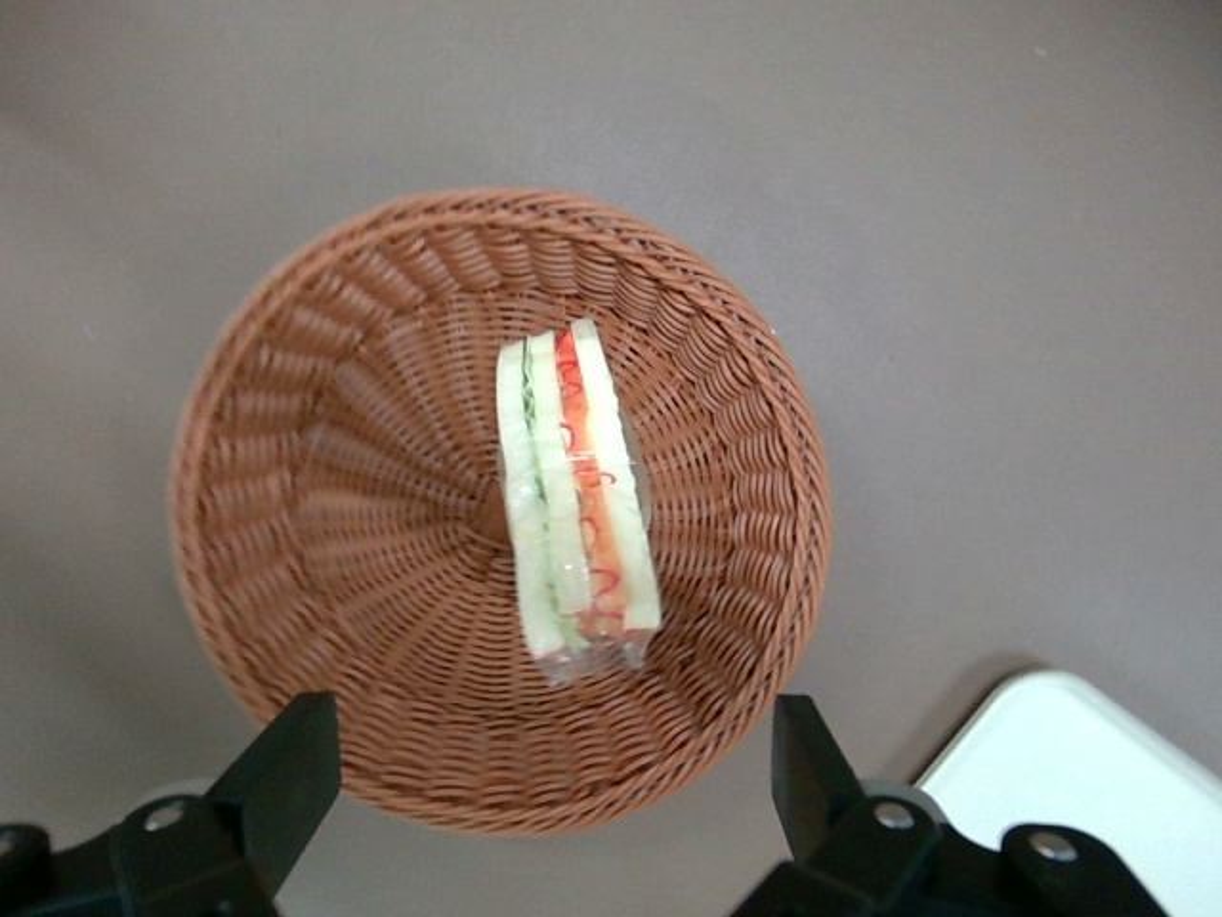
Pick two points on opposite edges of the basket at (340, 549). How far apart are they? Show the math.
Real size ≈ 28.9 cm
Opposite edges: (245, 304), (762, 711)
Size in pixels = sqrt((762 - 245)^2 + (711 - 304)^2) = 658 px
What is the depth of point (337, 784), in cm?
14.6
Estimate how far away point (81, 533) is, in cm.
38.3
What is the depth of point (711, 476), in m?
0.365
